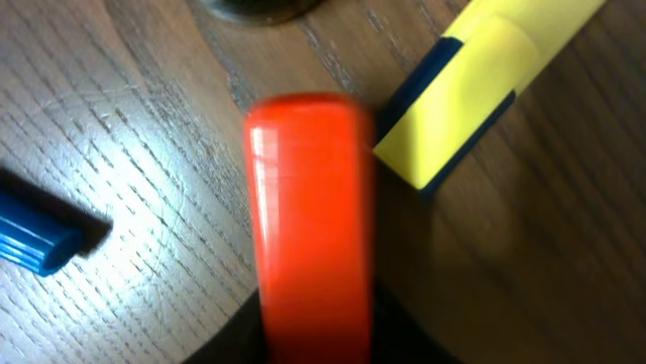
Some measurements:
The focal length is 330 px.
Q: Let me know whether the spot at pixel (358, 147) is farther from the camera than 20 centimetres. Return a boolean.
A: false
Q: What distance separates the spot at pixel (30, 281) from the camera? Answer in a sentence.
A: The spot at pixel (30, 281) is at a depth of 9.9 centimetres.
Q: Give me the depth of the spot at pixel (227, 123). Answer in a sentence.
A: From where the picture was taken, the spot at pixel (227, 123) is about 9.3 centimetres away.
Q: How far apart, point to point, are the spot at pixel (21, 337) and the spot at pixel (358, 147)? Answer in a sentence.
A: From the spot at pixel (21, 337) to the spot at pixel (358, 147) it is 12.1 centimetres.
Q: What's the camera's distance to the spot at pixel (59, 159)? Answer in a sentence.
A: From the look of it, the spot at pixel (59, 159) is 9.5 centimetres from the camera.
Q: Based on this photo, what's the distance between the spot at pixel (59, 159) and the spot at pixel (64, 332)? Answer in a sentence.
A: The straight-line distance between the spot at pixel (59, 159) and the spot at pixel (64, 332) is 5.4 centimetres.
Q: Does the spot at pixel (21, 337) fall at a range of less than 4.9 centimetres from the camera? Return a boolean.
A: false
